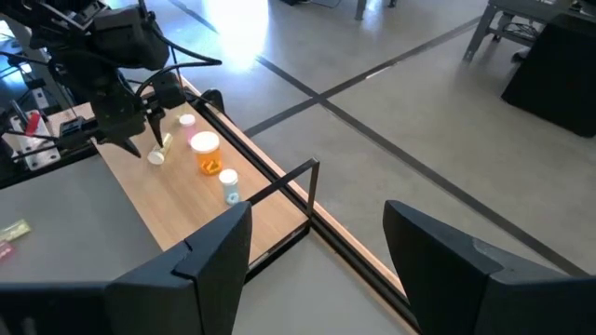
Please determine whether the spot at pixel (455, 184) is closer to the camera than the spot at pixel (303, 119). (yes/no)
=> yes
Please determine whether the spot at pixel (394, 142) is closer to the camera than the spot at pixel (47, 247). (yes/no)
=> no
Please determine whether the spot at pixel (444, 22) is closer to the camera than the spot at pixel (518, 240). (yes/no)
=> no
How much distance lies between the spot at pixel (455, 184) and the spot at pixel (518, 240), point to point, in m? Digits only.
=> 0.4
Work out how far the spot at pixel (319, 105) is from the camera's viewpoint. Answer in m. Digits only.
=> 2.1
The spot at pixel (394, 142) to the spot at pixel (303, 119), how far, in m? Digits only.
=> 0.6
